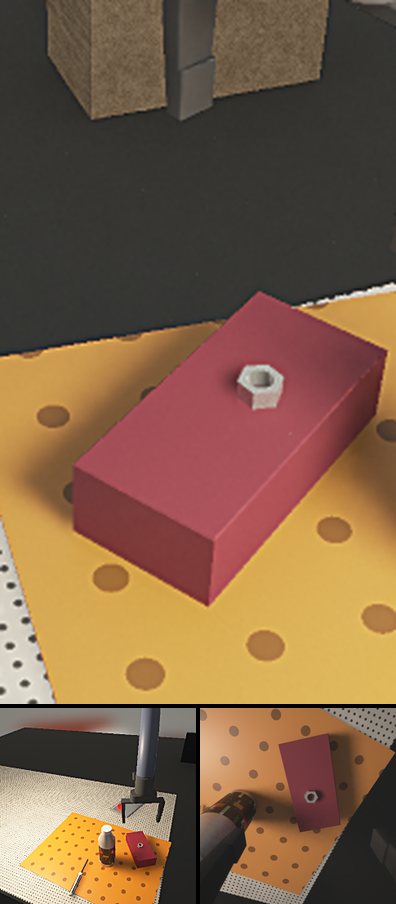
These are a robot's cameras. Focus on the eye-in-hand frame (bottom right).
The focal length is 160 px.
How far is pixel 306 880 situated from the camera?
340 millimetres

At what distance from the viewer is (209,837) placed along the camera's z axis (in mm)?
158

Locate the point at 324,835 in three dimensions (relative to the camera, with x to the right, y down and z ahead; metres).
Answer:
(0.049, 0.054, 0.297)

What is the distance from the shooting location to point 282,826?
292 millimetres

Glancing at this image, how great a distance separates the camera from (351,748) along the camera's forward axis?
0.239m

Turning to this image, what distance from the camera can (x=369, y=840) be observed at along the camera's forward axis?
1.303 meters

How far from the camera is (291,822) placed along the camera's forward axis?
0.288 metres

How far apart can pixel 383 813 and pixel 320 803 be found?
3.801 feet

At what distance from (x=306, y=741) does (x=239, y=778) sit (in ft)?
0.407

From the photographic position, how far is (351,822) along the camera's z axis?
124.6 centimetres

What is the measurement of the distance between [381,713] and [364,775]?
0.087 metres

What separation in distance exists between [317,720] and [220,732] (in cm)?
14.0

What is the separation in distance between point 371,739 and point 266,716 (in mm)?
154

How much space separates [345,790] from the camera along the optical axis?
264 mm

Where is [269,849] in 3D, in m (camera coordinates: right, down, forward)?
(-0.054, 0.084, 0.311)

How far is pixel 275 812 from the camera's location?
0.281m

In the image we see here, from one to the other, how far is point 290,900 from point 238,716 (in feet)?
1.215

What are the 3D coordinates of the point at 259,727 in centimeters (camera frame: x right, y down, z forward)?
(-5.5, -11.1, 23.2)
